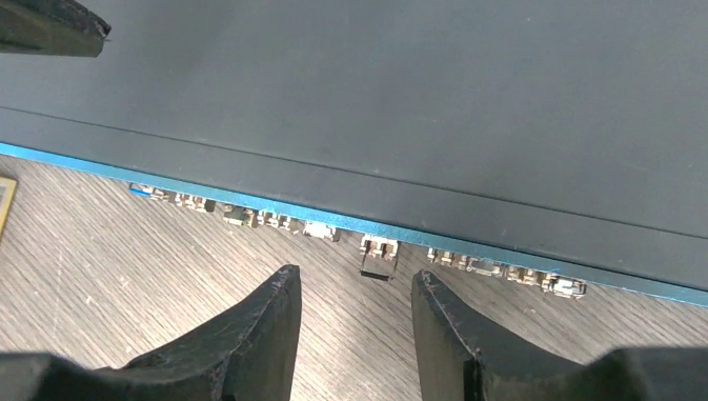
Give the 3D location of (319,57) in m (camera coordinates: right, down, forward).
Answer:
(-0.013, -0.054, 0.177)

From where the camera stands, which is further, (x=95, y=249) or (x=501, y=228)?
(x=95, y=249)

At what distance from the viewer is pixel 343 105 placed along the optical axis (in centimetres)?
17.1

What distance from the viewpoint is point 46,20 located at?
10.4cm

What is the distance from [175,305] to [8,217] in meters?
0.12

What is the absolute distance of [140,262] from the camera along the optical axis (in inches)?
8.99

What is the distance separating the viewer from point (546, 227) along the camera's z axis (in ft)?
0.49

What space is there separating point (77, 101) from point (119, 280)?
89mm

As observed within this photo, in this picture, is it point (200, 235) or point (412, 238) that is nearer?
point (412, 238)

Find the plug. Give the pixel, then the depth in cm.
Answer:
(378,260), 17.2 cm

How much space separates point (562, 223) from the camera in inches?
5.79

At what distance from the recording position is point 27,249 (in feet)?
0.80

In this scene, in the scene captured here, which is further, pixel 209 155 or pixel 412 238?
pixel 209 155

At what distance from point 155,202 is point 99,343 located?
7.6 cm

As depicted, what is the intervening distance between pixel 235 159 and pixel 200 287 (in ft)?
0.25

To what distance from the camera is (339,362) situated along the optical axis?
198 mm

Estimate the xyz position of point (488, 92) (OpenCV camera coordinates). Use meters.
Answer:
(0.047, -0.038, 0.160)

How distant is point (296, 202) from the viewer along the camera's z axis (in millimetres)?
169
